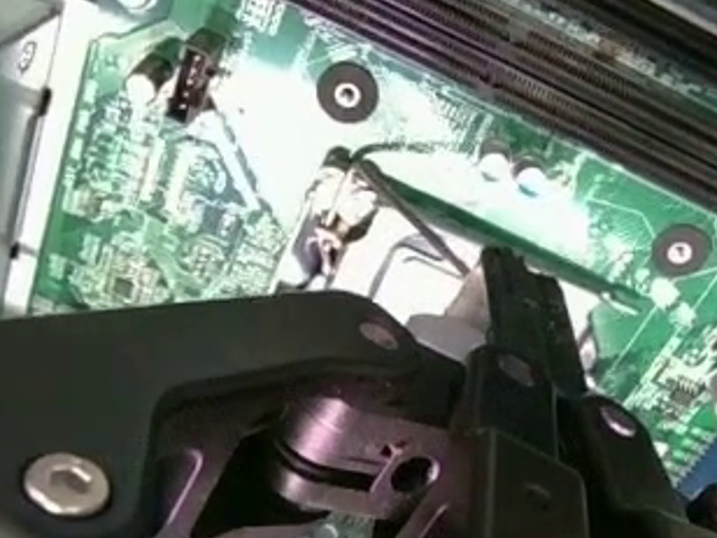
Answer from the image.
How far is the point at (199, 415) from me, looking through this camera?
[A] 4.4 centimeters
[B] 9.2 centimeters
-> B
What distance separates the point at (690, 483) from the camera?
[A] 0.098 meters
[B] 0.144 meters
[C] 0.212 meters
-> C
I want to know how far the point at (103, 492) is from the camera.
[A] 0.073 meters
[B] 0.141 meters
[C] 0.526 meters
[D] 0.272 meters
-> A
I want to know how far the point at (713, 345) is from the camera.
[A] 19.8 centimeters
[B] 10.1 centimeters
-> A
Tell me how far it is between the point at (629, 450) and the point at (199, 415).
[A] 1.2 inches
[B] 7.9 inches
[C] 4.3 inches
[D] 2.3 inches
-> D
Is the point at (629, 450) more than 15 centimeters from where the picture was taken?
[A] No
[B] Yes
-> A
